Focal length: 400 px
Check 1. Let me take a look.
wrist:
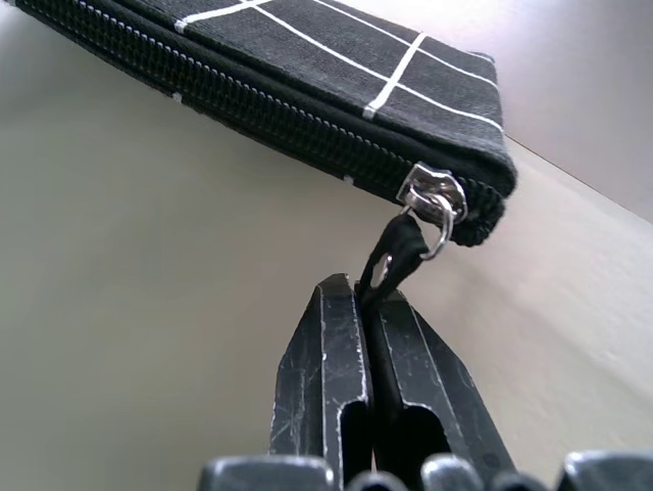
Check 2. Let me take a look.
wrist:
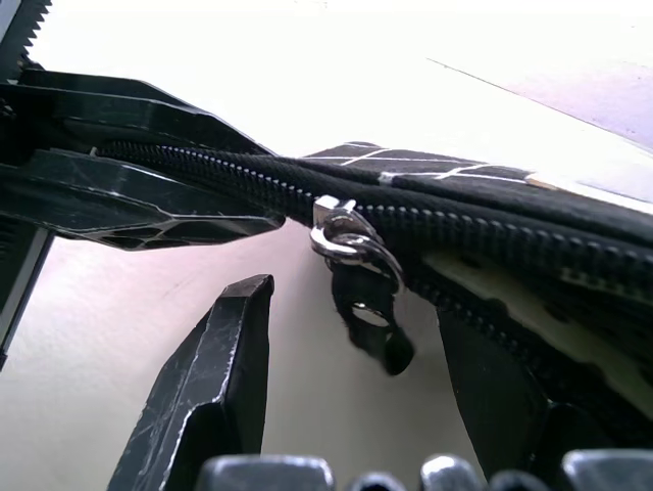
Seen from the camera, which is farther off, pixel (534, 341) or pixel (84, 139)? pixel (84, 139)
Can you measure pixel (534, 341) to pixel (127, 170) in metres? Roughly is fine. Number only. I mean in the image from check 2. 0.08
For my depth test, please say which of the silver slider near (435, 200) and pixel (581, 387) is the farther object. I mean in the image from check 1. pixel (581, 387)
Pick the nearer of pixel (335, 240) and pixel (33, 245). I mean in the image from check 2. pixel (335, 240)
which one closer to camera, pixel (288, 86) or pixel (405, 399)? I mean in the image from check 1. pixel (405, 399)
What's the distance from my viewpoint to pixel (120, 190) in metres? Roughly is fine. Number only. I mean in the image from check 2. 0.08
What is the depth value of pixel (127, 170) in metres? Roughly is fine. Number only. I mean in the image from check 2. 0.08
